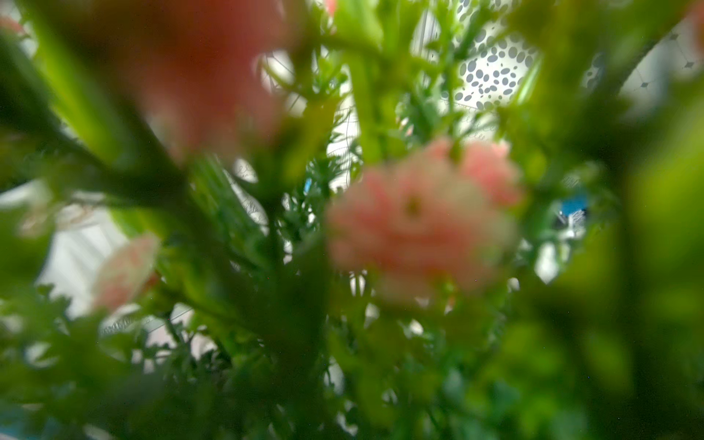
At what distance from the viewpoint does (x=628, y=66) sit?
3.9 cm

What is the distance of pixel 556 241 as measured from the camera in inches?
1.80

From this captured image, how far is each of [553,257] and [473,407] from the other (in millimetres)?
37

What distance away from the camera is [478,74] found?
1.672 ft

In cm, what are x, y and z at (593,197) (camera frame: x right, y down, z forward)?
(4.2, -0.3, 4.2)

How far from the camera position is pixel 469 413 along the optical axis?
0.062 metres

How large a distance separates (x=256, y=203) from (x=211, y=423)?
0.051 meters

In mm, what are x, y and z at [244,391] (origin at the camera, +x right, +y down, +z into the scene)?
(-30, 48, 71)

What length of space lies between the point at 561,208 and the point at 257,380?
86mm

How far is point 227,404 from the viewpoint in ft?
0.203

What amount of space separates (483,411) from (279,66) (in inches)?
3.19

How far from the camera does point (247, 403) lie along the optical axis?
6.6 cm

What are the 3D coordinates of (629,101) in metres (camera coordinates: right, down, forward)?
(0.045, -0.017, 0.039)

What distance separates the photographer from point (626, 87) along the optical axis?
40mm

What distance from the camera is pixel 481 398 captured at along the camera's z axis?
0.170ft

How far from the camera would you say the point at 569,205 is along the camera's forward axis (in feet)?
0.150
